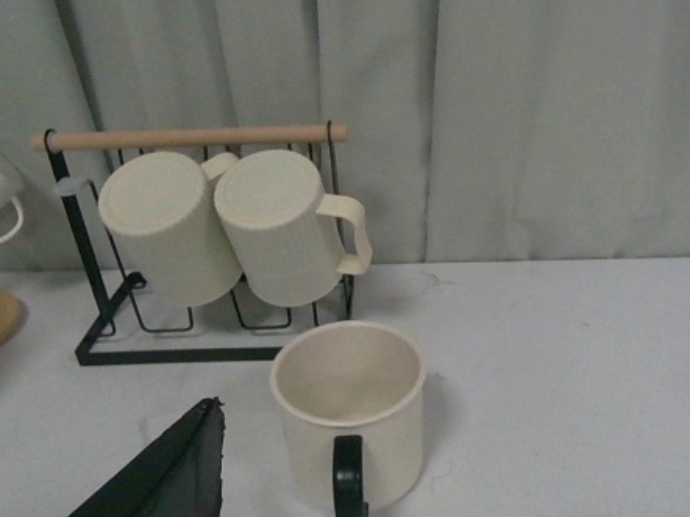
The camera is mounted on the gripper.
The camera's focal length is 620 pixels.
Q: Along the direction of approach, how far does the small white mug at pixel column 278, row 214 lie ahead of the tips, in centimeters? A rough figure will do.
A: About 30 cm.
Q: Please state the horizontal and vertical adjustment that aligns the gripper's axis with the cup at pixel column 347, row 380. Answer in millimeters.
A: It's 47 mm left and 218 mm down.
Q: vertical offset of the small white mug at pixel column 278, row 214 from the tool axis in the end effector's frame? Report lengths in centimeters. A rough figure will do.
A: It's 11 cm down.
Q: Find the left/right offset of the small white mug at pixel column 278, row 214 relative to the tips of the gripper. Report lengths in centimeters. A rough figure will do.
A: From here, 9 cm left.
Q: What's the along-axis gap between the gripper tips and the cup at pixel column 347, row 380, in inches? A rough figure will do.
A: Roughly 10 in ahead of the tips.
